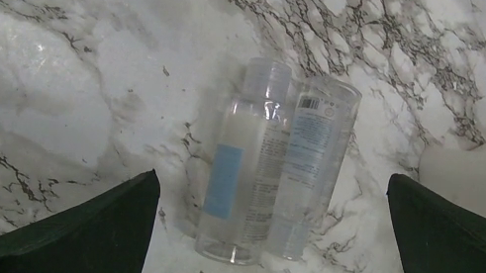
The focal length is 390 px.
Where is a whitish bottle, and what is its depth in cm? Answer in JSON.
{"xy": [235, 221], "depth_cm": 21.1}
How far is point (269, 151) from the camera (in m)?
0.218
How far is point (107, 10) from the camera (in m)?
0.201
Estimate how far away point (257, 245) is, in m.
0.219
